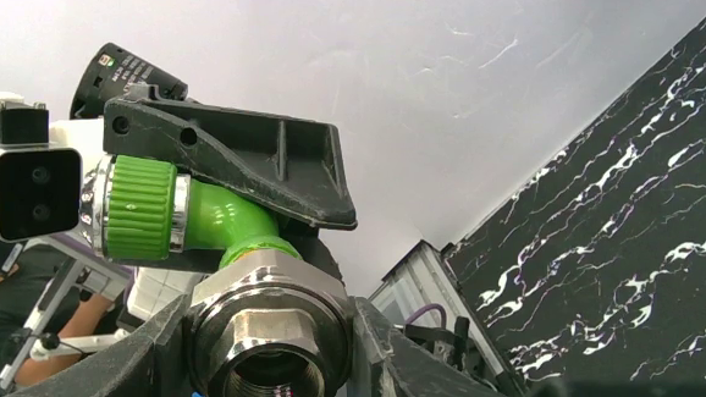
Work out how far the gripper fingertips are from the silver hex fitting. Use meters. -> 0.030 meters.
